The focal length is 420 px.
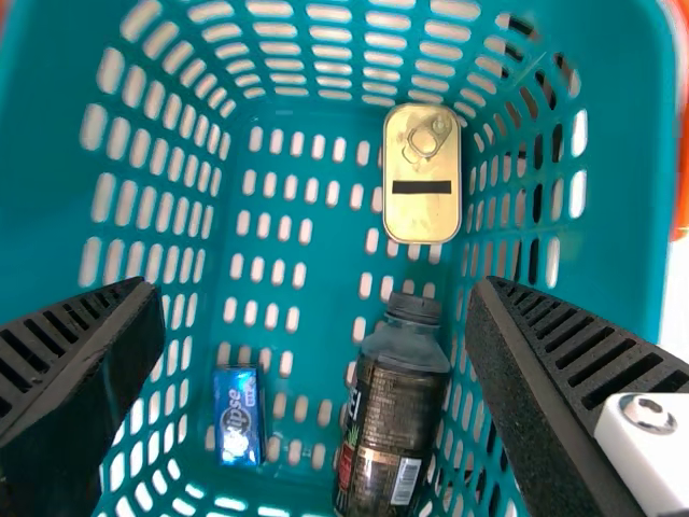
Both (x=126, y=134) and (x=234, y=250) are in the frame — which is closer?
(x=126, y=134)

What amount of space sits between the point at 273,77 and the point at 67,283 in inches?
7.71

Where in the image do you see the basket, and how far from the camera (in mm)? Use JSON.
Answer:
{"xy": [54, 205], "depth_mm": 183}

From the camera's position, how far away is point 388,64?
0.276 meters

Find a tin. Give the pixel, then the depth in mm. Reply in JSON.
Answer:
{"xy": [422, 199], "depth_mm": 304}

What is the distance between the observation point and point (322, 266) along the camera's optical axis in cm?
35.4

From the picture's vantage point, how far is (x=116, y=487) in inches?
10.21

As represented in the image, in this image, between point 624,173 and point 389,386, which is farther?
point 389,386

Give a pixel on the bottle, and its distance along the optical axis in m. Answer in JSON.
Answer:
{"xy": [390, 432], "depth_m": 0.281}

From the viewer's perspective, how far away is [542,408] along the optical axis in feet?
0.234

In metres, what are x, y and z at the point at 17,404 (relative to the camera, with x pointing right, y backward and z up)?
(-0.054, -0.069, -0.025)

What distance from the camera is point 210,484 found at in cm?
33.3

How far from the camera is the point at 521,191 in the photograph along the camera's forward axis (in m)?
0.247

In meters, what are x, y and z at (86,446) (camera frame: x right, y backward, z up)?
(-0.049, -0.079, -0.037)

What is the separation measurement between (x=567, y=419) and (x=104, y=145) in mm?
225

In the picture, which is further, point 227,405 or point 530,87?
point 227,405

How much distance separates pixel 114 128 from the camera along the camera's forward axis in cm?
21.3

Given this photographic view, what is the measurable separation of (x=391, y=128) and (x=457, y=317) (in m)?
0.147

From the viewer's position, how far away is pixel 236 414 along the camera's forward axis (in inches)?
13.06

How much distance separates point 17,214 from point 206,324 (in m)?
0.197
